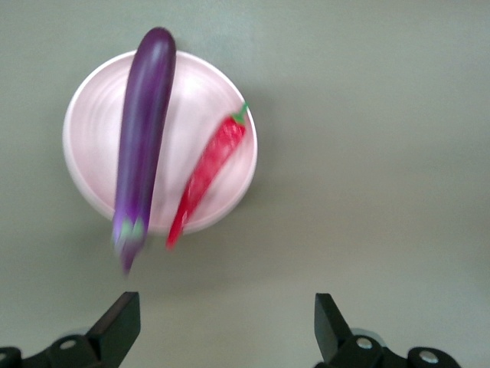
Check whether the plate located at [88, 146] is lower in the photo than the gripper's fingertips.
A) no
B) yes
A
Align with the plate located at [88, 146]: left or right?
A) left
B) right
A
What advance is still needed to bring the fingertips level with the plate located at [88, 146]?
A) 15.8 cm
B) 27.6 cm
A
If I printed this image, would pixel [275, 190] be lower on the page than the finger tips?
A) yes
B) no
B
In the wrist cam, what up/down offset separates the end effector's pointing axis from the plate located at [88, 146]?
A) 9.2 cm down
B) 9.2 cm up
B
